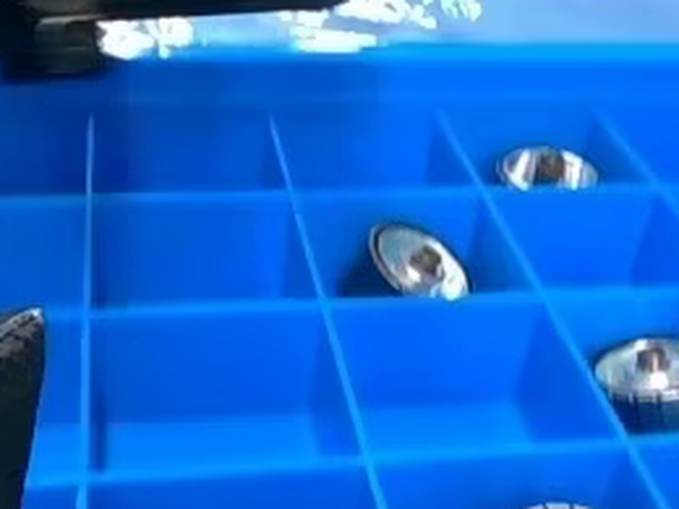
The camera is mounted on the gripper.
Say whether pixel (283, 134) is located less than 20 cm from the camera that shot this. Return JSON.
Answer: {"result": false}
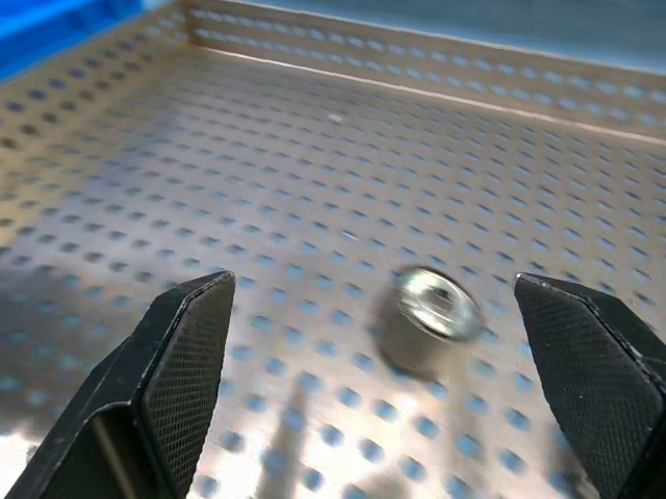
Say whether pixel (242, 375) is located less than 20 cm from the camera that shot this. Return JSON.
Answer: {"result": true}
